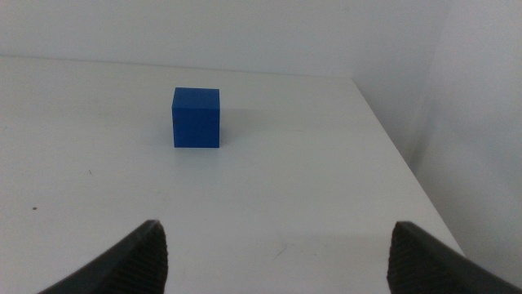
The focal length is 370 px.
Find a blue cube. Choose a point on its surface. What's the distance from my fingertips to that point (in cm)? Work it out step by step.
Where the fingertips would meet: at (278, 248), depth ≈ 11.9 cm
Blue cube: at (197, 117), depth ≈ 40.8 cm
Ahead = object depth − fingertip depth = 40.8 − 11.9 = 28.9 cm
Right of the fingertips ≈ -7.1 cm
Down from the fingertips ≈ -6.7 cm
Total distance = √(ahead² + right² + down²) = √(28.9² + (-7.1)² + (-6.7)²) = 30.5 cm
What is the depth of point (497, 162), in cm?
48.3
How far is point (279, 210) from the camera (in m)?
0.347
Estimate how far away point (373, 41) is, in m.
0.630
